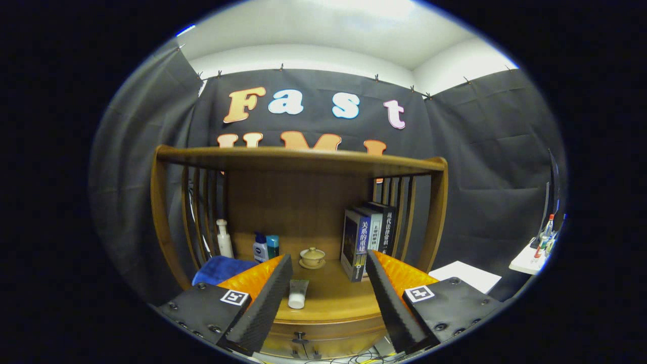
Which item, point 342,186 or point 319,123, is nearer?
point 342,186

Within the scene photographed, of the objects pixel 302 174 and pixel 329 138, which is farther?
pixel 329 138

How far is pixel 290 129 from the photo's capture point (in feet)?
3.139

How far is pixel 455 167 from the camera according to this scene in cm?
101.5

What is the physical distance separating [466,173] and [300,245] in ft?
4.097

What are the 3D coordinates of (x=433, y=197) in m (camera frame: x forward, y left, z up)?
(0.288, -0.215, -0.020)

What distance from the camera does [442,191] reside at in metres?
0.267

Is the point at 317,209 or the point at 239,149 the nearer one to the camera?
the point at 239,149

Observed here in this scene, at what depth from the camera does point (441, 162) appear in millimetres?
277

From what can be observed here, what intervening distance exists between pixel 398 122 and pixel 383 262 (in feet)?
4.382

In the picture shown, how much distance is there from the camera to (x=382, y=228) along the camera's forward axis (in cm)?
42.3

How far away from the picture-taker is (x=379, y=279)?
9.2 centimetres

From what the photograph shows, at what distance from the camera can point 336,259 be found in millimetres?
599

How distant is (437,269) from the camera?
62.6 cm

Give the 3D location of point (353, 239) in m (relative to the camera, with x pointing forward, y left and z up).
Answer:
(0.448, -0.073, -0.166)

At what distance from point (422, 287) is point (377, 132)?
120.5 cm

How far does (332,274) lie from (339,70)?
1804 millimetres

